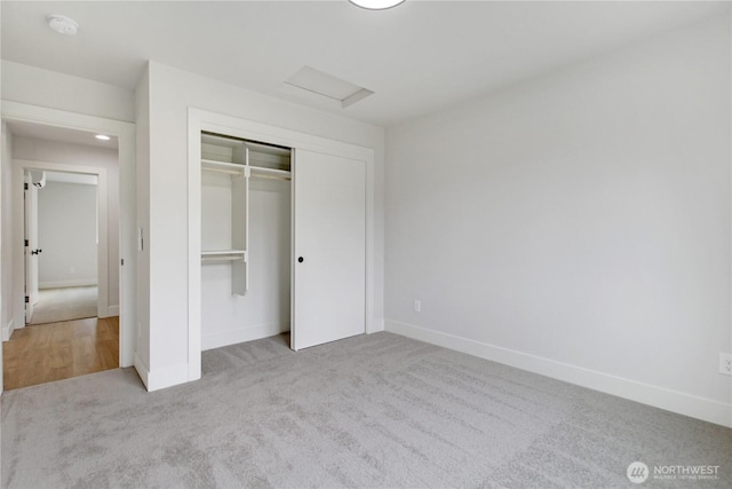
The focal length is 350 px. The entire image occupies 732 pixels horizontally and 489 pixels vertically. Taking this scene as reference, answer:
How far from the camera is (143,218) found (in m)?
2.88

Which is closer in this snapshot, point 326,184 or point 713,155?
point 713,155

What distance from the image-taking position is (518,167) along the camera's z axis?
3.13 m

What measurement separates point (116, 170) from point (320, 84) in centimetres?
378

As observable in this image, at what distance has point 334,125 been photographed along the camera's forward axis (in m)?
3.91

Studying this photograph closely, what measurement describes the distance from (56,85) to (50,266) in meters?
7.30

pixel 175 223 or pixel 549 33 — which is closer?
pixel 549 33

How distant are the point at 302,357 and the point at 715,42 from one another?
383 cm

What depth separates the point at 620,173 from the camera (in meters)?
2.55

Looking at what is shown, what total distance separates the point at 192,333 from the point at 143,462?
46.4 inches

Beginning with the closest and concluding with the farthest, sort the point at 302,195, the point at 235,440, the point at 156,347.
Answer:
the point at 235,440, the point at 156,347, the point at 302,195

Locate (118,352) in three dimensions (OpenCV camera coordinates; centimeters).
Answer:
(-255, 111, 363)

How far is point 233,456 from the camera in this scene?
73.4 inches

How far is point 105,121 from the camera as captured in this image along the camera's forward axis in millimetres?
3059

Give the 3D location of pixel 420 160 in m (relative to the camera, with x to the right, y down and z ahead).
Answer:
(0.62, -0.95, 4.00)

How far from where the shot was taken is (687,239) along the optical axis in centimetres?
228

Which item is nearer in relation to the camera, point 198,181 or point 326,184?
point 198,181

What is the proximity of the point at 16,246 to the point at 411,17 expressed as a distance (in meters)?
5.26

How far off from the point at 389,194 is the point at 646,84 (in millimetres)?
2601

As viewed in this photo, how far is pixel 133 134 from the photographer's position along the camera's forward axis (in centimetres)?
318

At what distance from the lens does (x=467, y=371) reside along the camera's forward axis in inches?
121

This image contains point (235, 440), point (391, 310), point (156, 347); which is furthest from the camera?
point (391, 310)

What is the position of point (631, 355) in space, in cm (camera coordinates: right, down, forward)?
(190, 79, 252)
